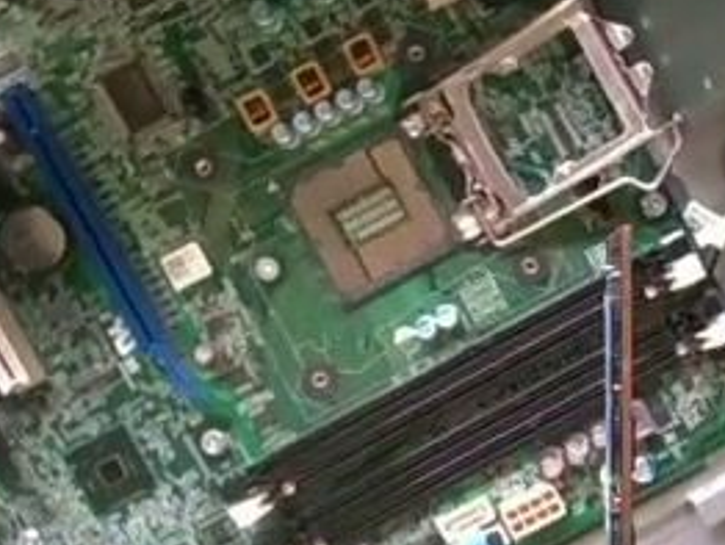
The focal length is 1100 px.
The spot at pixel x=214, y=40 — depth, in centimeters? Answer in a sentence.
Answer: Seen from the camera, the spot at pixel x=214, y=40 lies at a depth of 35.7 centimeters.
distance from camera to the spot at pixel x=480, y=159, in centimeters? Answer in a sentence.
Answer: From the viewpoint of this photo, the spot at pixel x=480, y=159 is 33.8 centimeters away.
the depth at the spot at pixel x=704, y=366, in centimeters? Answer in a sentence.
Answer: The distance from the camera to the spot at pixel x=704, y=366 comes out to 33.3 centimeters.
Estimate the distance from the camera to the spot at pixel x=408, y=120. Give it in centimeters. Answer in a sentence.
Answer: The photo places the spot at pixel x=408, y=120 at a depth of 34.6 centimeters.
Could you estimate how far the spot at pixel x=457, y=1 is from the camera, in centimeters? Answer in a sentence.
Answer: The spot at pixel x=457, y=1 is at a depth of 34.6 centimeters.
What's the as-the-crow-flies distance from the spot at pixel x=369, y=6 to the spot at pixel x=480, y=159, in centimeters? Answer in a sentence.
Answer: From the spot at pixel x=369, y=6 to the spot at pixel x=480, y=159 it is 5.9 centimeters.
